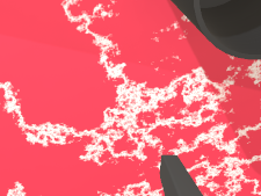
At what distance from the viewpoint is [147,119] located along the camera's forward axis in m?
0.35

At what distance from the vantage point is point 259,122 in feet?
1.21

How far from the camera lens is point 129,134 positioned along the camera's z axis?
35.5 centimetres

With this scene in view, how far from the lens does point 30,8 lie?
0.29 m

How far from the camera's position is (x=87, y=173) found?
37.0cm

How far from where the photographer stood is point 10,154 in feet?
1.14

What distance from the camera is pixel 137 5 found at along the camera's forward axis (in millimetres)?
298
